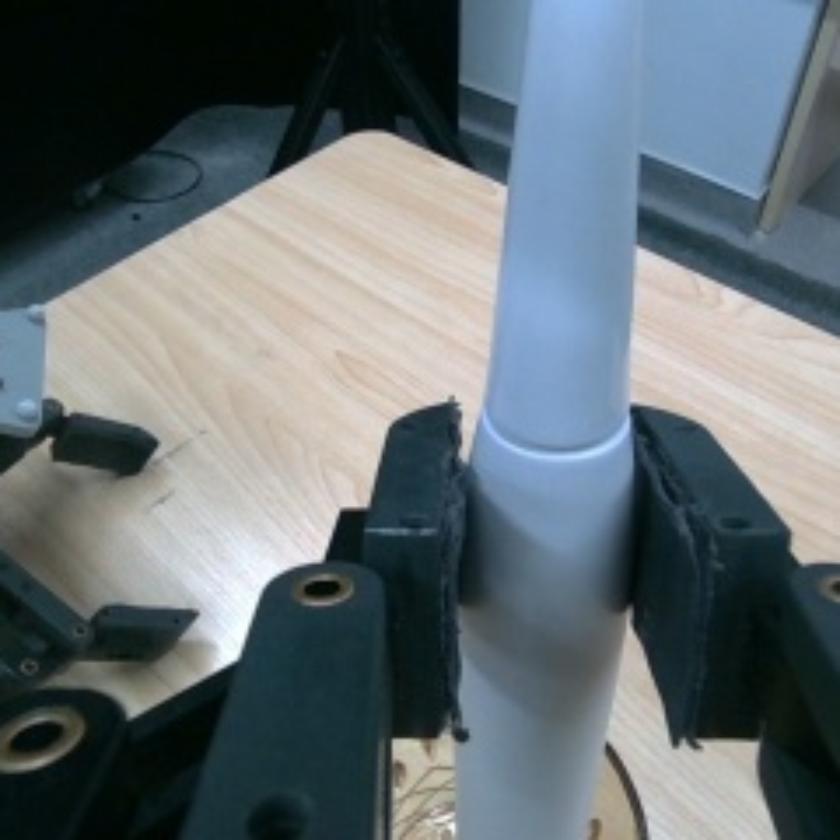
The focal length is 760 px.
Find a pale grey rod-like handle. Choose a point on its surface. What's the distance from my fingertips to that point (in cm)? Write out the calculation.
Where the fingertips would meet: pixel (534, 463), depth ≈ 11.2 cm
Pale grey rod-like handle: pixel (558, 351), depth ≈ 8.2 cm
Forward = object depth - fingertip depth = 8.2 - 11.2 = -3.0 cm
Right of the fingertips ≈ 0.0 cm
Down from the fingertips ≈ -1.4 cm
Distance = sqrt(forward^2 + right^2 + down^2) = sqrt((-3.0)^2 + 0.0^2 + (-1.4)^2) = 3.3 cm
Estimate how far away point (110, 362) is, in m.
0.406
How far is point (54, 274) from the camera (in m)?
1.381
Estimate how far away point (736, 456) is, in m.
0.360
